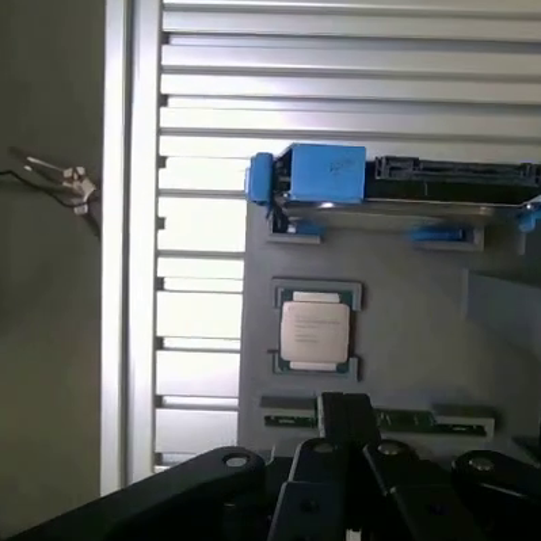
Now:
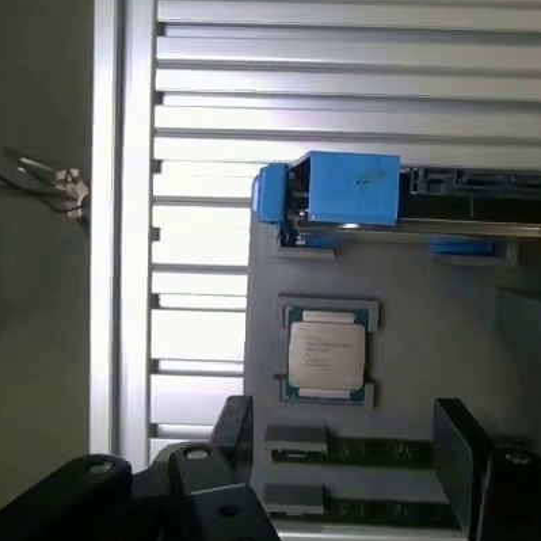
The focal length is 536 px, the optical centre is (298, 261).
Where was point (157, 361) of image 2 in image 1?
[163, 338]
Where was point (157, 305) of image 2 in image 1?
[162, 288]
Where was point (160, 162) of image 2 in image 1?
[165, 157]
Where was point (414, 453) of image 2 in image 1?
[393, 420]
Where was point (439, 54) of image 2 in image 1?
[418, 61]
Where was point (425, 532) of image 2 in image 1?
hidden
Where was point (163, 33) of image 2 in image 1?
[168, 41]
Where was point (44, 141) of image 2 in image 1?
[49, 141]
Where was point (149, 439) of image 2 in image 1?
[155, 410]
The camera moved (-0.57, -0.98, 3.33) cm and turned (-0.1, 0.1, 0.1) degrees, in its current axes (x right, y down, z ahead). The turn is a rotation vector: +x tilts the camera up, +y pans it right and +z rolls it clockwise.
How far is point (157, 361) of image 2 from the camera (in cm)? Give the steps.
In image 1: (163, 338)
Lens distortion: small
Corrected for the turn = (163, 338) rotated by (0.1, -0.1, -0.1) degrees = (162, 337)
Disparity in y = 337 - 361 = -24 px
Pixels from centre = 337 - 261 = 76 px
Depth = (focal length × move down - pixels from centre × move ahead) / disparity = (536 × (-0.98) - 76 × 3.33) / (-24) = (-525.28 - 253.08) / (-24) = -778.36 / (-24) = 32.4 cm
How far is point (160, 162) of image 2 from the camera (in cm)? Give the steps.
In image 1: (165, 157)
Lens distortion: small
Corrected for the turn = (165, 157) rotated by (0.1, -0.1, -0.1) degrees = (164, 156)
Disparity in y = 156 - 162 = -6 px, too small to triangulate
Estimated depth ≈ 31.9 cm
